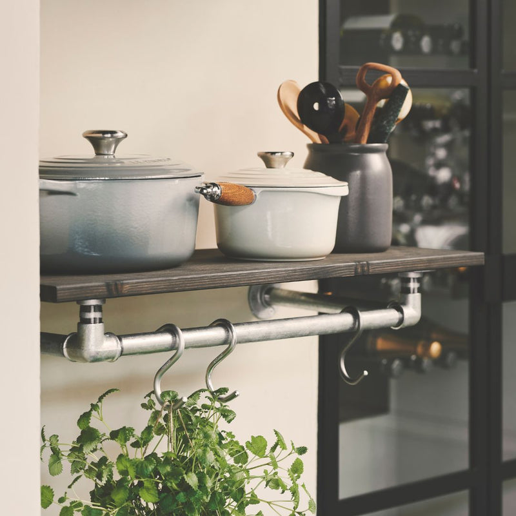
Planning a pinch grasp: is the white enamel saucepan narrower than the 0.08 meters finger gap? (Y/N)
N.
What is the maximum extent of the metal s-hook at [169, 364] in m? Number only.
0.10
